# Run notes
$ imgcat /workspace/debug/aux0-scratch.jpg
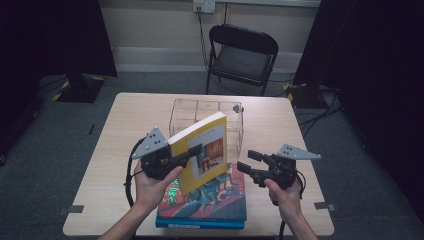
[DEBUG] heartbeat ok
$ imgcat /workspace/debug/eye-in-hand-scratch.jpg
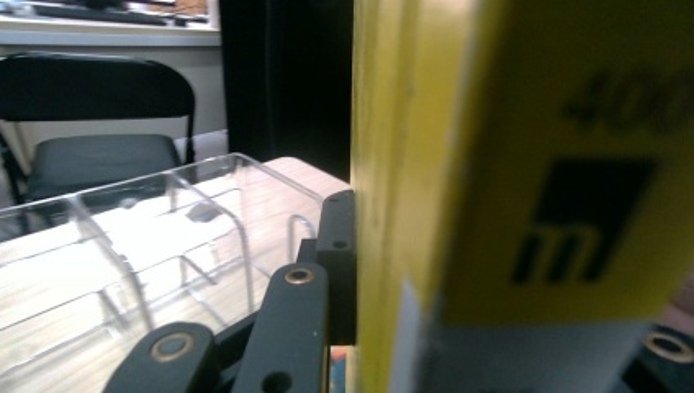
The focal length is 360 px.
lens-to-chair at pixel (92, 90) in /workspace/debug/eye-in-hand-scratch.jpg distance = 0.830 m
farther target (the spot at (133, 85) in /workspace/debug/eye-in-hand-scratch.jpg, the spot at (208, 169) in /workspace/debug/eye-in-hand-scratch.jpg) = The spot at (133, 85) in /workspace/debug/eye-in-hand-scratch.jpg
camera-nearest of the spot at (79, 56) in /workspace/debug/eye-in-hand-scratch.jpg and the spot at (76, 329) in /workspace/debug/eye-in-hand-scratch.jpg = The spot at (76, 329) in /workspace/debug/eye-in-hand-scratch.jpg
